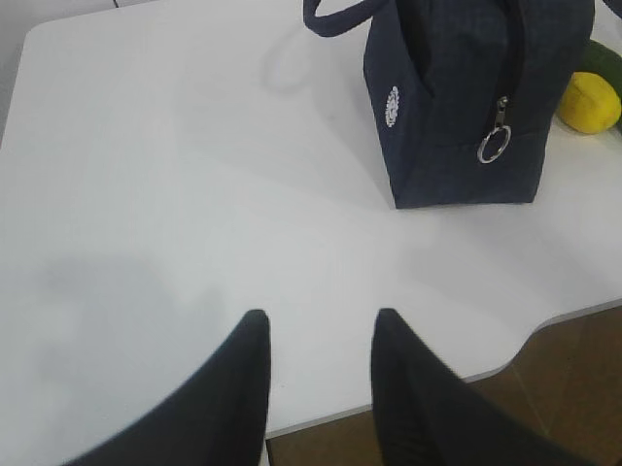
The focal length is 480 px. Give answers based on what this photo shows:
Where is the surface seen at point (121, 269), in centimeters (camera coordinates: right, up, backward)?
(-15.8, -4.4, -40.2)

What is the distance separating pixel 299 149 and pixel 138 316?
0.216 meters

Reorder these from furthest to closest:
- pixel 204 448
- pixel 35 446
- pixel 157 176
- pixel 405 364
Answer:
pixel 157 176 → pixel 35 446 → pixel 405 364 → pixel 204 448

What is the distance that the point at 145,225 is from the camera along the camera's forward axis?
429mm

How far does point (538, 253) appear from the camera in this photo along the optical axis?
0.391m

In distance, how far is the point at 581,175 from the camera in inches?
17.23

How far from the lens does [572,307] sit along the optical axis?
0.363 metres

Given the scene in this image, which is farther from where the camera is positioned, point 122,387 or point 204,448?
point 122,387

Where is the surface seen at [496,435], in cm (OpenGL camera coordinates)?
(2.6, -3.1, -6.9)

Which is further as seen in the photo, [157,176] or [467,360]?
[157,176]

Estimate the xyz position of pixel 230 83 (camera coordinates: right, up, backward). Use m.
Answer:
(-0.091, 0.153, -0.545)

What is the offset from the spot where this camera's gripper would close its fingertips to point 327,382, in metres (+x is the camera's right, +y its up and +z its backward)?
(0.009, -0.081, -0.217)

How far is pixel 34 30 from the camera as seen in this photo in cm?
63.3

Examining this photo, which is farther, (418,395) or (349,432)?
(349,432)

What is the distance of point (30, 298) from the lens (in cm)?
39.1

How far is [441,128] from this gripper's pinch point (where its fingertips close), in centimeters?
25.3

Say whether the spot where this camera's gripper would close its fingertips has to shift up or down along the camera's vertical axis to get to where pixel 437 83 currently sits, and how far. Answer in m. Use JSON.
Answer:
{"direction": "up", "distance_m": 0.123}

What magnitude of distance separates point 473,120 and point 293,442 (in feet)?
0.820

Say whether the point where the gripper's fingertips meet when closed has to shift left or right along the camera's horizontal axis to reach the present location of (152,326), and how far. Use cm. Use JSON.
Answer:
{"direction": "left", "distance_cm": 12.5}

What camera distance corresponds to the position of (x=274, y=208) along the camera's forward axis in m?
0.434

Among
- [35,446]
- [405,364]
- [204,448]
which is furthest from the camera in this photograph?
[35,446]

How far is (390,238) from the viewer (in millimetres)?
407

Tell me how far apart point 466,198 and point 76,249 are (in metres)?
0.337

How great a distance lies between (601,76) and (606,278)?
0.697 feet

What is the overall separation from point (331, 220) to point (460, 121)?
0.141 metres

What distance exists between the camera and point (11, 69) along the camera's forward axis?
0.626 metres

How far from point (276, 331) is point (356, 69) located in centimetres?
32.7
